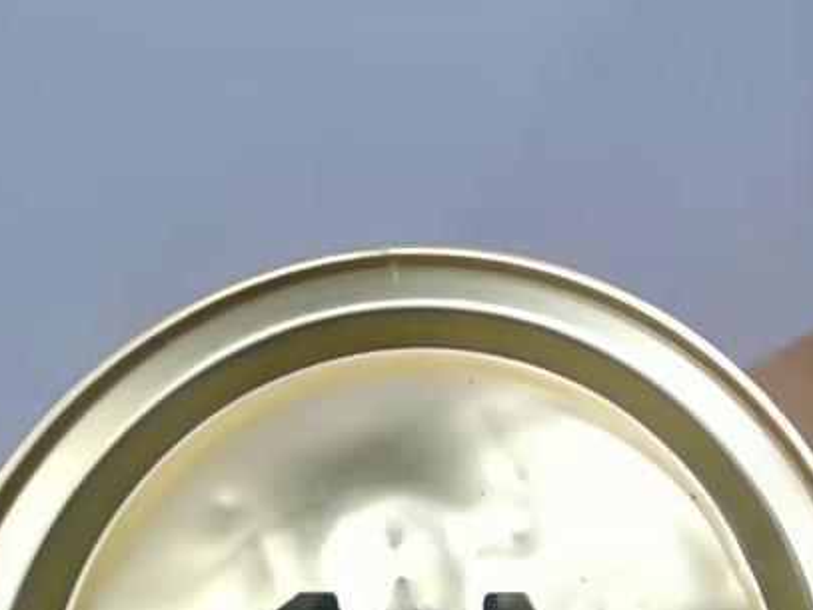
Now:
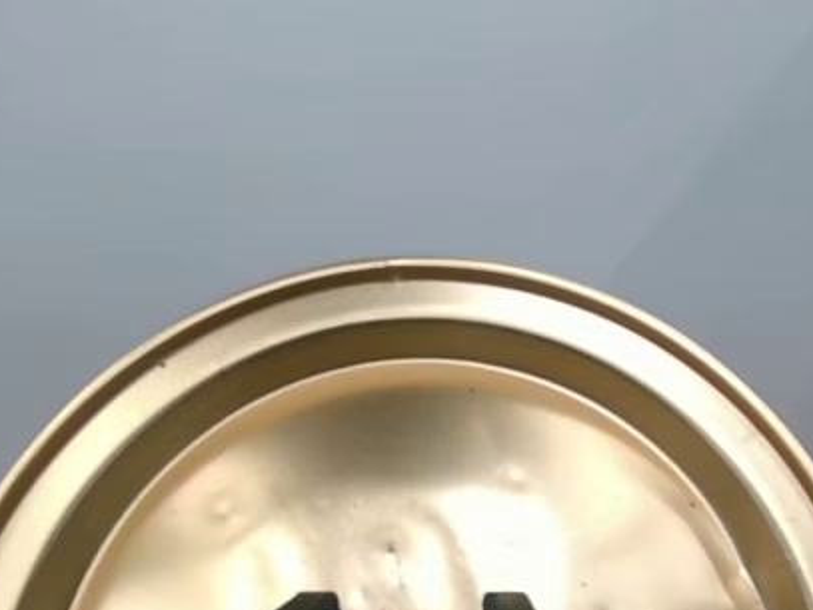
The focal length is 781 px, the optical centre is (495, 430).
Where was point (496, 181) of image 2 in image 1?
out of view
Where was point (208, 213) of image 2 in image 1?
out of view
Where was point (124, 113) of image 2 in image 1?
out of view
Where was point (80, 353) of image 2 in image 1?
out of view
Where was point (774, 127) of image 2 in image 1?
out of view
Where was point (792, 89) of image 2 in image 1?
out of view
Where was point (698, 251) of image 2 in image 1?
out of view
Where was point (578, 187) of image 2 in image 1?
out of view
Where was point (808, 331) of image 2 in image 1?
out of view
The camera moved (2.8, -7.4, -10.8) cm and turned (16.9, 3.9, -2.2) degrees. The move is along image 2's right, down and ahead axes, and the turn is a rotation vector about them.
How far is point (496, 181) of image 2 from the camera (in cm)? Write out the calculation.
Same point in image 1: out of view, so can't triangulate
Depth ≈ 40.3 cm
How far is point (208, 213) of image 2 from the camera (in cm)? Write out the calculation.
Same point in image 1: out of view, so can't triangulate
Depth ≈ 33.4 cm
